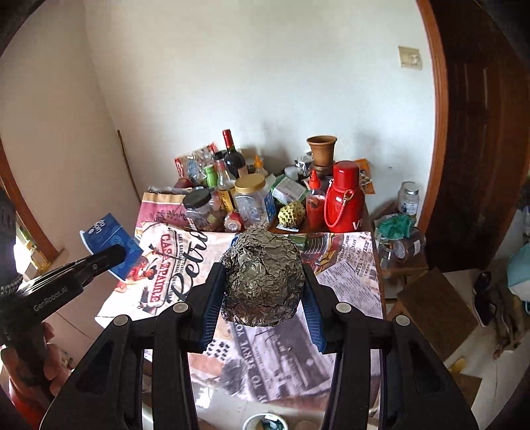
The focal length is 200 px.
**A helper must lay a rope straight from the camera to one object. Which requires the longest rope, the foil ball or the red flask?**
The red flask.

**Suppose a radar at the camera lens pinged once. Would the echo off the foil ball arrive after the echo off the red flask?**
No.

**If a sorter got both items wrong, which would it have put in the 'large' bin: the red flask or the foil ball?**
The foil ball.

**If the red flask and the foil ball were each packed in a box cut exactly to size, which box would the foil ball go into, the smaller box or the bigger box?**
The smaller box.

